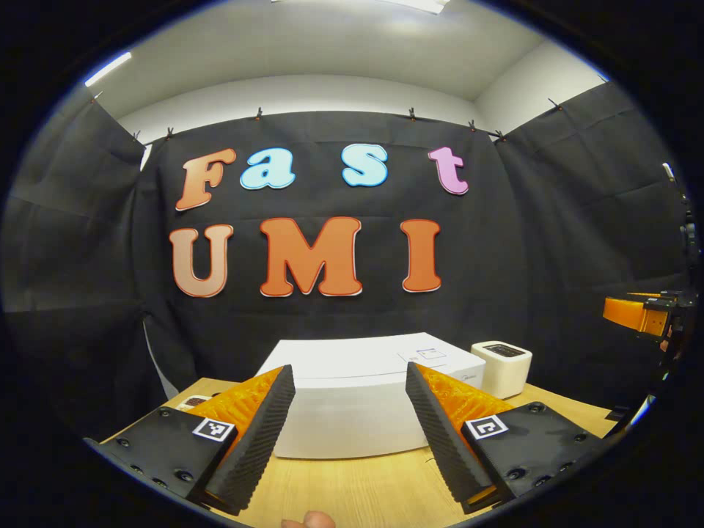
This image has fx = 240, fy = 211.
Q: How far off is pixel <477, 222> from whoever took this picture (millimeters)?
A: 891 millimetres
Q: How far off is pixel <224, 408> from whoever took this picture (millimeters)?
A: 79 millimetres
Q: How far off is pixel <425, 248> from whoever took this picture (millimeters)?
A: 866 millimetres
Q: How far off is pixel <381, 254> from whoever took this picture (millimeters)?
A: 850 millimetres
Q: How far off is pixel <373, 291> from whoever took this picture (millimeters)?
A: 841 millimetres
